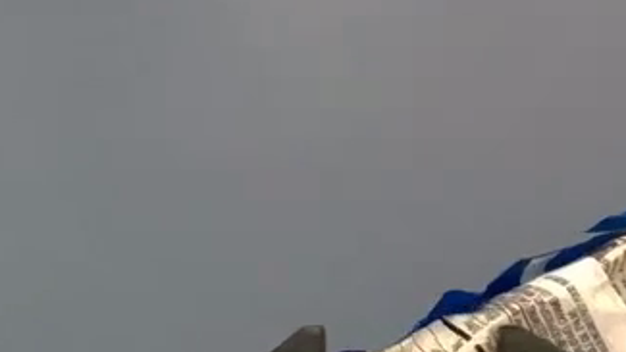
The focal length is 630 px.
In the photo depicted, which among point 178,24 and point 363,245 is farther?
point 178,24

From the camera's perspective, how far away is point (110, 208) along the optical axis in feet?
0.521

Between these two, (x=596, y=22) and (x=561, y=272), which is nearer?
(x=561, y=272)

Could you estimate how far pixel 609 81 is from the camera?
0.214 m

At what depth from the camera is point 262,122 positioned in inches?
7.30

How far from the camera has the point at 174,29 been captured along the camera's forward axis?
214 mm

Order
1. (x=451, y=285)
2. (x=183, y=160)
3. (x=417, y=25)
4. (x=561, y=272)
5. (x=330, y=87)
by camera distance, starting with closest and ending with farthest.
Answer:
(x=561, y=272) → (x=451, y=285) → (x=183, y=160) → (x=330, y=87) → (x=417, y=25)

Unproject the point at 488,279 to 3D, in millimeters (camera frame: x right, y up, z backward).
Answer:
(44, -26, -152)

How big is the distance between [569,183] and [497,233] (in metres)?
0.033

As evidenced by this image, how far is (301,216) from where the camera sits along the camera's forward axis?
16.2cm

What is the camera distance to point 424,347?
0.106 meters

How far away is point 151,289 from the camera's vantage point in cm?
14.3

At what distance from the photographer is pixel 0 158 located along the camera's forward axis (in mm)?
168

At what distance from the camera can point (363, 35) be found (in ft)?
0.722

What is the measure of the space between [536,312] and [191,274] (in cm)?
7.8

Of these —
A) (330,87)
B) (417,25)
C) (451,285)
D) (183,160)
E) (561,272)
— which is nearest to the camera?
(561,272)

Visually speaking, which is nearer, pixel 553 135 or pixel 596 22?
pixel 553 135

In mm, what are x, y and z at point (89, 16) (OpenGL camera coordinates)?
(-72, 51, -215)

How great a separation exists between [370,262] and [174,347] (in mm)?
51

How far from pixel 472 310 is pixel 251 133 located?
90 mm

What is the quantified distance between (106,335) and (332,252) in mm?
55

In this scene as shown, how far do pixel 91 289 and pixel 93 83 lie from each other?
74 mm

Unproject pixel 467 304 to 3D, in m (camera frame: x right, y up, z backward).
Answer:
(0.030, -0.025, -0.119)
